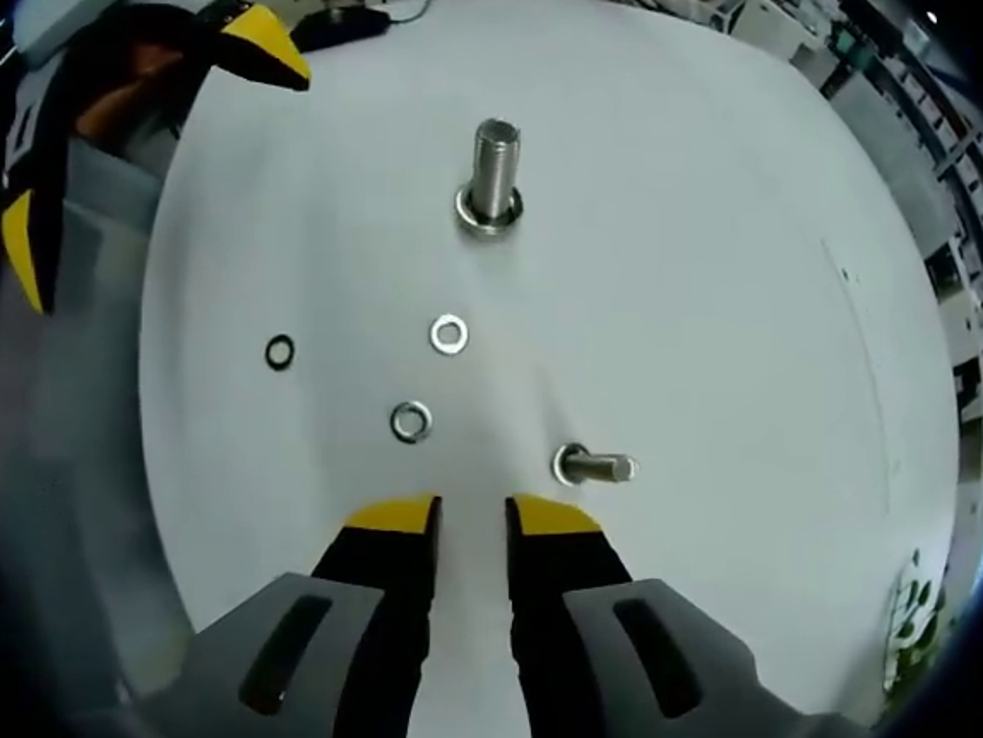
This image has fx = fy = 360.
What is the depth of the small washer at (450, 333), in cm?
17.1
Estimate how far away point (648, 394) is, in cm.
16.5
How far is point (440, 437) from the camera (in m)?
0.160
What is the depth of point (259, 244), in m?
0.191
